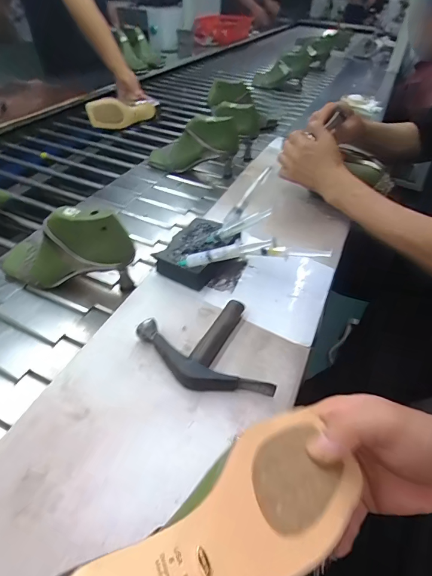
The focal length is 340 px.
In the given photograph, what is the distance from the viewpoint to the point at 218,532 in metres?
0.188

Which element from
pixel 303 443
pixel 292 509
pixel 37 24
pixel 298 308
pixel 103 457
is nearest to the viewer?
pixel 292 509

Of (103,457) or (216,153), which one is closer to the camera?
(103,457)

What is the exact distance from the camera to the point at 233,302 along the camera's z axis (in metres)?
0.444

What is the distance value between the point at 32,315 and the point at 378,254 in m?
0.589

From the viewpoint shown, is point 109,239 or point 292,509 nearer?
point 292,509

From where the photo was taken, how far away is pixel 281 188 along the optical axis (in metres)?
0.704

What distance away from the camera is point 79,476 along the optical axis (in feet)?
1.014

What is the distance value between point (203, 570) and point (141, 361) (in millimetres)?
245

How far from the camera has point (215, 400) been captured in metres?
0.368

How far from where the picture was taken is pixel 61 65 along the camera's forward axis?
1.516 m

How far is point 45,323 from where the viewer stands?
0.504 metres

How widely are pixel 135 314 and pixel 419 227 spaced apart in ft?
1.545

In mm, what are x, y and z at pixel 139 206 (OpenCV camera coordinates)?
(-166, -176, 739)

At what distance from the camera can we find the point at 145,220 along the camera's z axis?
713mm

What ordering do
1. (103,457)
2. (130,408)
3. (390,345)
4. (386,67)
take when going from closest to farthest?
1. (103,457)
2. (130,408)
3. (390,345)
4. (386,67)

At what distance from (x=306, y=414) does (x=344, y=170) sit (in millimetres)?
478

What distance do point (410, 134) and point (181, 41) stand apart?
6.559 feet

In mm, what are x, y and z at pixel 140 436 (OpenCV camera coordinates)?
(-75, 148, 339)

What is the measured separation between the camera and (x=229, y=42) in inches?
92.53

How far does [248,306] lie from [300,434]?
236 millimetres

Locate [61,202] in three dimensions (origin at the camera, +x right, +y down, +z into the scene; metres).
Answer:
(-0.344, -0.191, 0.760)
